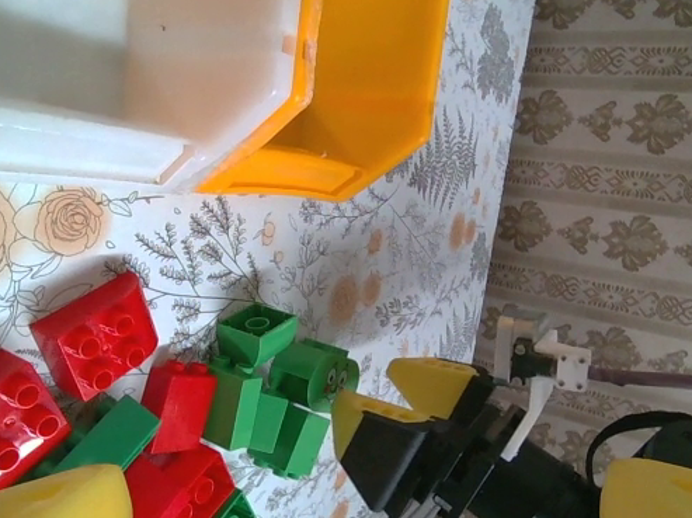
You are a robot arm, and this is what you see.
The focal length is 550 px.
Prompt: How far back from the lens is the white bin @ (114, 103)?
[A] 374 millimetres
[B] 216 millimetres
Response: B

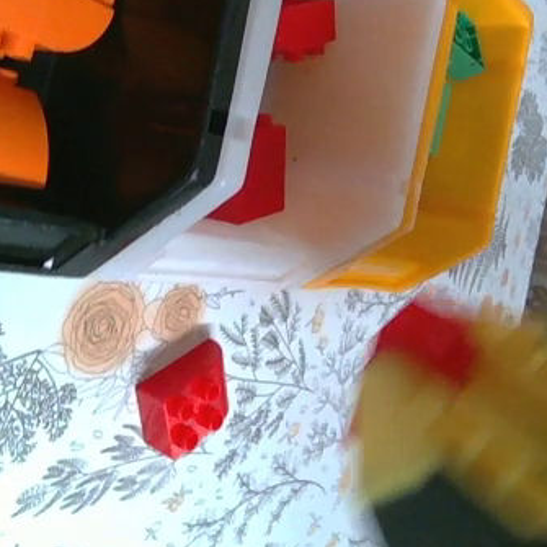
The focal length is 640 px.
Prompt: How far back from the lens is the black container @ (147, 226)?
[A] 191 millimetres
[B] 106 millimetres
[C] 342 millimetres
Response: A

